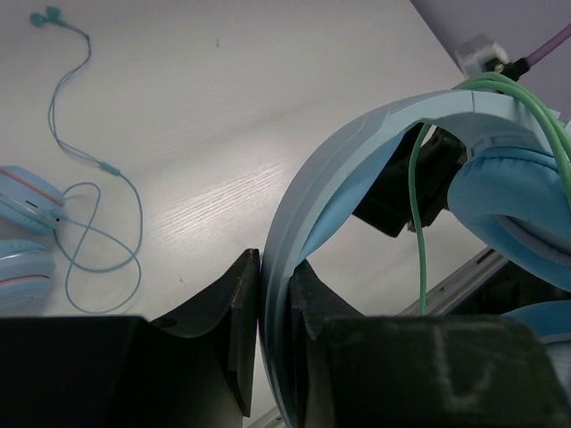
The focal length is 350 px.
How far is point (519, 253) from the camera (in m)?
0.193
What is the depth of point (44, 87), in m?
0.461
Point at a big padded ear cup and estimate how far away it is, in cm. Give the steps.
Pixel: (27, 265)
Opposite edges: (27, 241), (27, 304)
Size in the image = 304 - 241 = 63 px
Real size ≈ 6.6 cm
Depth = focal length × real size / size in the image = 350 × 6.6 / 63 = 36.7 cm
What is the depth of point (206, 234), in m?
0.463
